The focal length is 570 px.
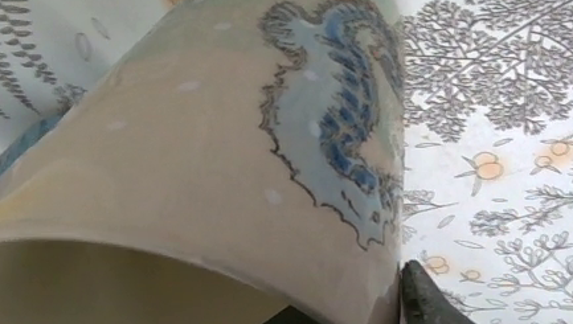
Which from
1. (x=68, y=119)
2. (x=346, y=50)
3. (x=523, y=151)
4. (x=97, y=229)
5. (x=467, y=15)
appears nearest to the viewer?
(x=97, y=229)

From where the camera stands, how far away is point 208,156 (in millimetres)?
102

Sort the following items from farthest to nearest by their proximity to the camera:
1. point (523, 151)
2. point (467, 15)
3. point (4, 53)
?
1. point (4, 53)
2. point (523, 151)
3. point (467, 15)

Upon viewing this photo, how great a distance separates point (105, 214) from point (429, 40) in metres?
0.15

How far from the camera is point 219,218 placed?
93mm

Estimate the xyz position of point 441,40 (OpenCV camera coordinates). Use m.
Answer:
(0.056, -0.044, 0.202)

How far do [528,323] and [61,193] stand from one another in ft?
0.89

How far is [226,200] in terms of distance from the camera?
0.10m

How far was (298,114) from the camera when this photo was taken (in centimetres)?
11.7

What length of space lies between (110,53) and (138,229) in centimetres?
17.6

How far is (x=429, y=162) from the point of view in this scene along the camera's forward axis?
0.24m

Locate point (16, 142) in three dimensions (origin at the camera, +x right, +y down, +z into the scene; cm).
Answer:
(-12.2, -0.8, 28.7)

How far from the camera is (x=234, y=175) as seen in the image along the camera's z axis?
0.10 metres

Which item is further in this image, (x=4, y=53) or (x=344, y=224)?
(x=4, y=53)

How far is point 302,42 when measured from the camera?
136 mm

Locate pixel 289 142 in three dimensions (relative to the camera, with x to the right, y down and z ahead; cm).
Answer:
(0.1, -0.4, 11.1)

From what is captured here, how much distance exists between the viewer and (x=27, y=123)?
289 millimetres

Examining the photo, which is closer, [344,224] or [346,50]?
[344,224]

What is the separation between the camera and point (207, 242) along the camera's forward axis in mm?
89

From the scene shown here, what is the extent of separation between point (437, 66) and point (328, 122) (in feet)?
0.34

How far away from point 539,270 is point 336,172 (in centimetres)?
19.6
